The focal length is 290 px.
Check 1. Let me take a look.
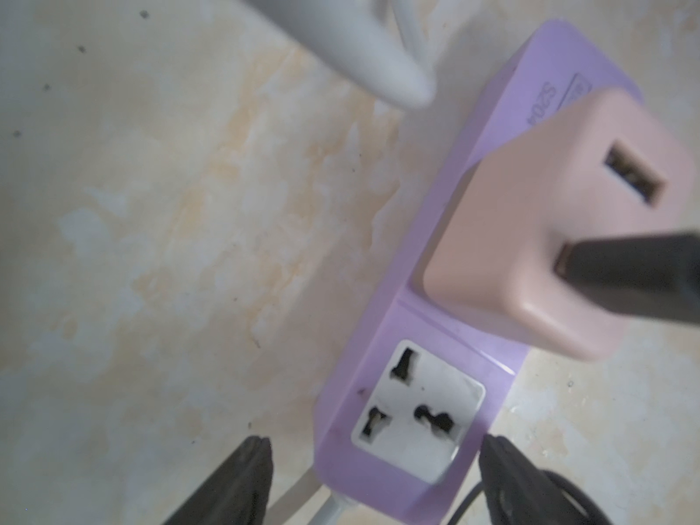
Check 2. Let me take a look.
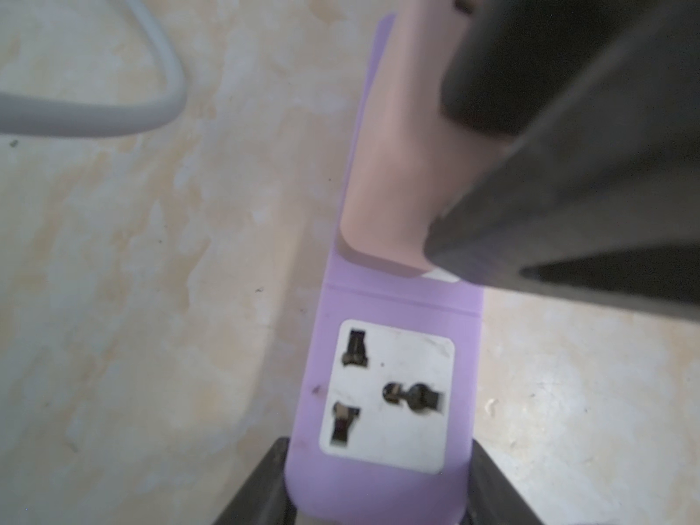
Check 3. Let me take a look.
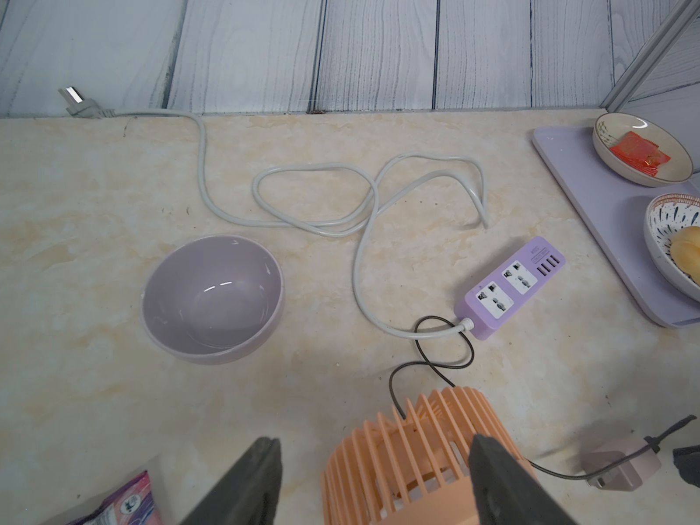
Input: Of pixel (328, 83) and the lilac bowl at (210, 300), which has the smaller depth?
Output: The lilac bowl at (210, 300)
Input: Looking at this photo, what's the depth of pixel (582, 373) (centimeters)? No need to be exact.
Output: 31 cm
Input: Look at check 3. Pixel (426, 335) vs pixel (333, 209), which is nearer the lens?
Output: Pixel (426, 335)
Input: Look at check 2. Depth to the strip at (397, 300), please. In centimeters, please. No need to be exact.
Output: 8 cm
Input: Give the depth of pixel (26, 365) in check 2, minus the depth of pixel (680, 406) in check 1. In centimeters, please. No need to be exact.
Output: -3 cm
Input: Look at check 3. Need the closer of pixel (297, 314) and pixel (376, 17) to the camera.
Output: Pixel (297, 314)
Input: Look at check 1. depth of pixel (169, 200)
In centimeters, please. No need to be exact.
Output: 10 cm
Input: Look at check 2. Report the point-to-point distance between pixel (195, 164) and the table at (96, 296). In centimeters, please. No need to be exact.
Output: 6 cm
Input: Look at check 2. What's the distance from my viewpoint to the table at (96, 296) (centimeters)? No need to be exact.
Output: 11 cm
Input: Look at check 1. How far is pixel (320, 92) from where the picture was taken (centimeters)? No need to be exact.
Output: 11 cm
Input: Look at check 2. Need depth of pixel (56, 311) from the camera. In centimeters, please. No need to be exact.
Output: 11 cm
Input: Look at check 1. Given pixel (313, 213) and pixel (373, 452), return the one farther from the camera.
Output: Pixel (313, 213)
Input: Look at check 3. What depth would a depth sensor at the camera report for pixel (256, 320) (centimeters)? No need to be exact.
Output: 30 cm
